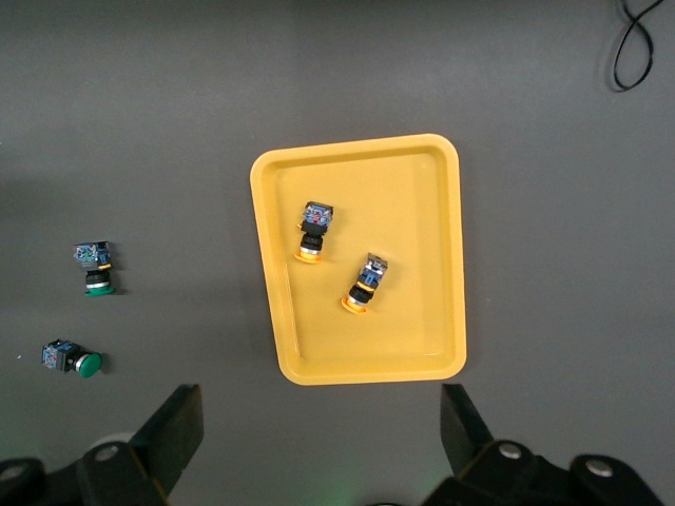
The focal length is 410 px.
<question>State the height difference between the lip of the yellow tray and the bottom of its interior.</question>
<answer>about 27 mm</answer>
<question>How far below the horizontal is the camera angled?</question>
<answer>about 75 degrees</answer>
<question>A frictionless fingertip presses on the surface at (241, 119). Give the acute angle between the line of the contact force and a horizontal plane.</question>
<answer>about 90 degrees</answer>
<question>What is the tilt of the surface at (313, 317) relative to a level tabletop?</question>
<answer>about 1 degree</answer>
